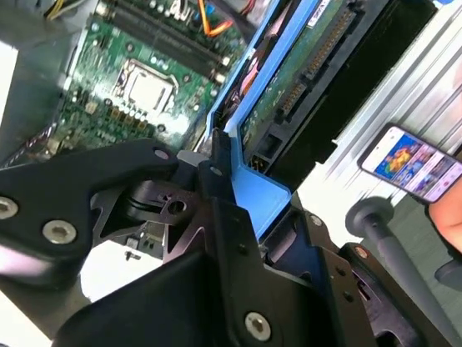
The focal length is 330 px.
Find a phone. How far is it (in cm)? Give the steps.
Position in the image: (398, 157)
Edge pixels: (399, 188), (425, 141)
Span in the image = √((425 − 399)² + (188 − 141)²) = 54 px
Actual span ≈ 7.9 cm
Distance from the camera = focal length × actual span / span in the image = 330 × 7.9 / 54 = 48.3 cm
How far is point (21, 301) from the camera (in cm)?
6.2
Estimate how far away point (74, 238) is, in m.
0.067
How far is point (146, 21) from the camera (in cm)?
37.1
